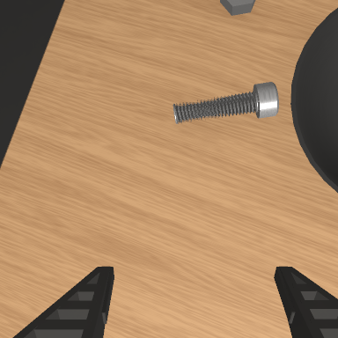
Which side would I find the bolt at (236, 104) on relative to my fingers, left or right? right
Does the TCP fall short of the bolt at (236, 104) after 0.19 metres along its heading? no
